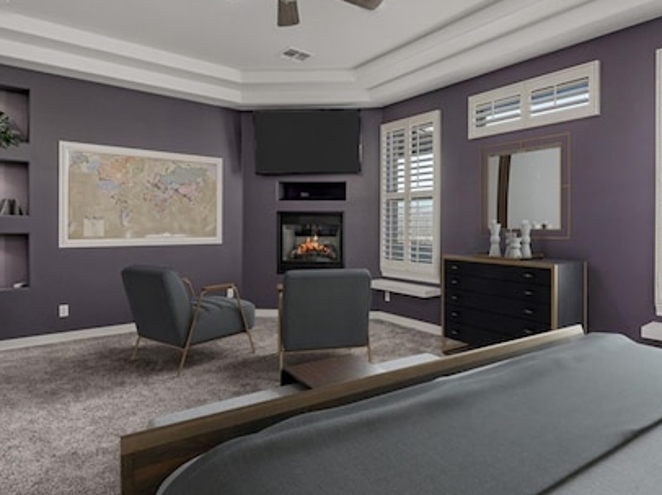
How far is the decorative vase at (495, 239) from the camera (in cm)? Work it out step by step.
Edges: (495, 220), (495, 257)
True size ≈ 35.5 cm
Size in the image = 257 − 220 = 37 px
Focal length ≈ 430 px
Distance from the camera = focal length × true size ÷ size in the image = 430 × 35.5 ÷ 37 = 412.6 cm
